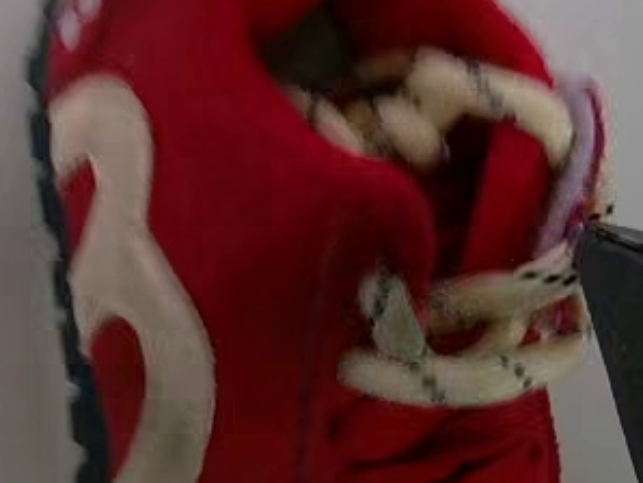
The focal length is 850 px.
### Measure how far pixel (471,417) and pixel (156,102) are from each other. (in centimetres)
5.9 cm

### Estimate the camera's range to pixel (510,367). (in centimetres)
11.8 cm

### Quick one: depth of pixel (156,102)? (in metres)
0.106 m

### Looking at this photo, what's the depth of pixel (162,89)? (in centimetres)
10.6 cm

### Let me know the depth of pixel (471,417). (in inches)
4.7 in

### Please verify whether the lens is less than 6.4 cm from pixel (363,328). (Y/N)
N

